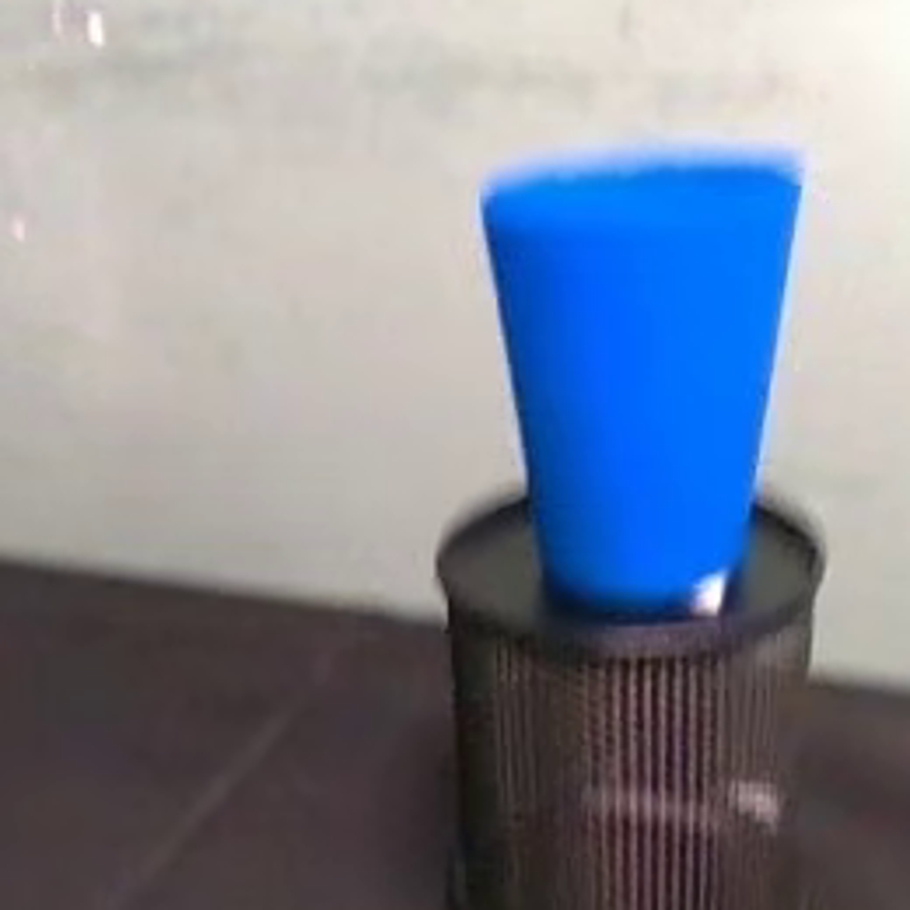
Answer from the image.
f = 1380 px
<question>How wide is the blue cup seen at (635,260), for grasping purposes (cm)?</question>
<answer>5.0</answer>
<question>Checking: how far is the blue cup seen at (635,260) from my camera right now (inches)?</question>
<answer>9.8</answer>
